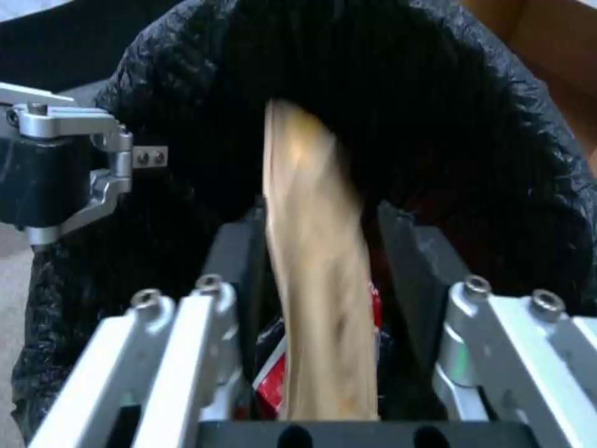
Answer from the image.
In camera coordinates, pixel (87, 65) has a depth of 489 millimetres.
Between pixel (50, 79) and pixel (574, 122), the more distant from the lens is pixel (574, 122).
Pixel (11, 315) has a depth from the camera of 496 millimetres.
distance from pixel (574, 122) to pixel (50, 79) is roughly 1047 millimetres
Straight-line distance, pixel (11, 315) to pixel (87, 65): 333 millimetres.
